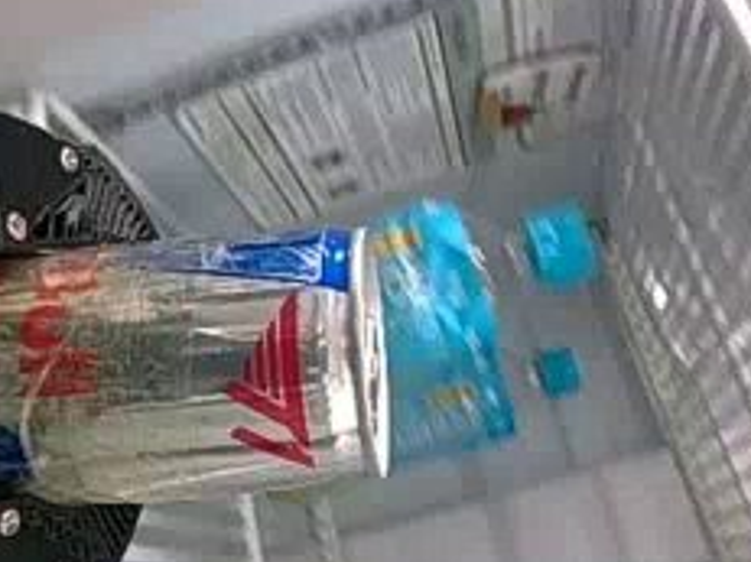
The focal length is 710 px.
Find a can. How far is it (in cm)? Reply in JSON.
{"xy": [105, 375], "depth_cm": 12.9}
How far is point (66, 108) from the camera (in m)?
0.33
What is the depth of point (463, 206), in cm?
50.9
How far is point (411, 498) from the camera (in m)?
0.57
